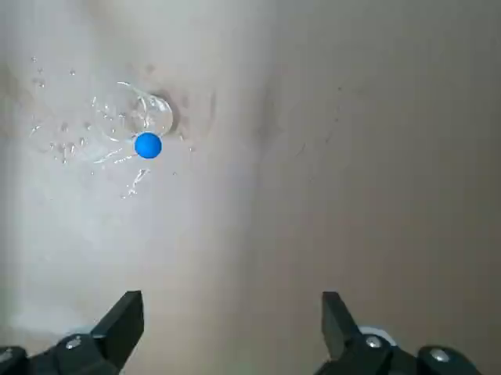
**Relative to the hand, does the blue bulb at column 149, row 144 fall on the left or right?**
Left, no doubt.

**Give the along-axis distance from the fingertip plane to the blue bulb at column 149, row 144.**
Approx. 25.1 centimetres.

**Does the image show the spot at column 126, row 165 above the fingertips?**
Yes.

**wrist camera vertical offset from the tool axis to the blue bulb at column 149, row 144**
8.5 centimetres up in the wrist view.

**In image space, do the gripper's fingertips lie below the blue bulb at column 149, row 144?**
Yes.

